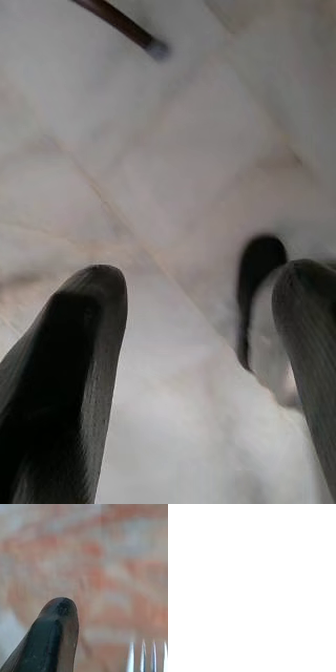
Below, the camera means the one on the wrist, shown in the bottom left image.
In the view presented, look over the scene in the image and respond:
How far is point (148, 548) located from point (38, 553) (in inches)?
4.57

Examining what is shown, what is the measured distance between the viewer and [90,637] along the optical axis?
0.18 meters

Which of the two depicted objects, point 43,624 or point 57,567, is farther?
point 57,567

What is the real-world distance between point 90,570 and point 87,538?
0.07m

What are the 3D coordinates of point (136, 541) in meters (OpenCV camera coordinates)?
(0.060, -0.052, 0.288)

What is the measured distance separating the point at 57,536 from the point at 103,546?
57 millimetres

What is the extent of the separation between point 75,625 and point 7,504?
341 millimetres

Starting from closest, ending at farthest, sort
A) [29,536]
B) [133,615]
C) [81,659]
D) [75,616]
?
[75,616], [81,659], [133,615], [29,536]

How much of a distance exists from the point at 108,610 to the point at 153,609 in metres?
0.04

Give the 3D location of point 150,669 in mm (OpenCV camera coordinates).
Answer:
(40, 49, 154)

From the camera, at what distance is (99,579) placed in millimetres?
232

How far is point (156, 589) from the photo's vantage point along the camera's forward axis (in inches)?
8.58

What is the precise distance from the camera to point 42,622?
0.08 meters

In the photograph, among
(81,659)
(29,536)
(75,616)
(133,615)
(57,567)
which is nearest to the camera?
(75,616)

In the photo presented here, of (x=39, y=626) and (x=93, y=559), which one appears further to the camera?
(x=93, y=559)

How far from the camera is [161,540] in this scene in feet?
0.94

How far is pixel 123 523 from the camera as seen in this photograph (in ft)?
1.07

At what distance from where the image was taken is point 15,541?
0.29 meters

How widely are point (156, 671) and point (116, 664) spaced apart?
0.02 meters

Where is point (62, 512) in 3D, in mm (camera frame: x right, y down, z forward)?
(-30, -103, 360)

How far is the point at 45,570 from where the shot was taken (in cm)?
24.4

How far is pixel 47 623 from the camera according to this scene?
3.00 inches

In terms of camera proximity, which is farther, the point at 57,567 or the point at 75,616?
the point at 57,567
